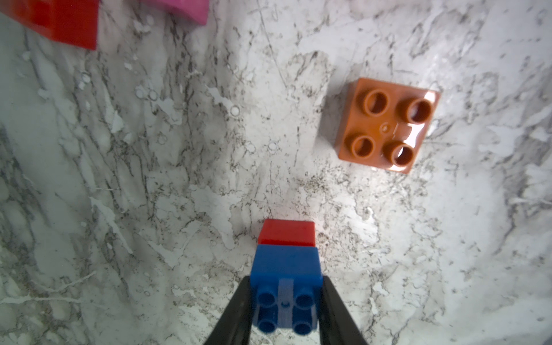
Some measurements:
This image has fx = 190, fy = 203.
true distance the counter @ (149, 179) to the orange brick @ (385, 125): 13.1 centimeters.
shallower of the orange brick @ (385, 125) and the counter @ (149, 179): The orange brick.
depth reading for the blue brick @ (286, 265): 8.6 centimeters.
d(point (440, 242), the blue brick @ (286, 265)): 9.3 centimeters.
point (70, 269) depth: 15.6 centimeters.
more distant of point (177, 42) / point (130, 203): Point (130, 203).
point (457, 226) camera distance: 10.7 centimeters.
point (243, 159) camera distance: 10.8 centimeters.
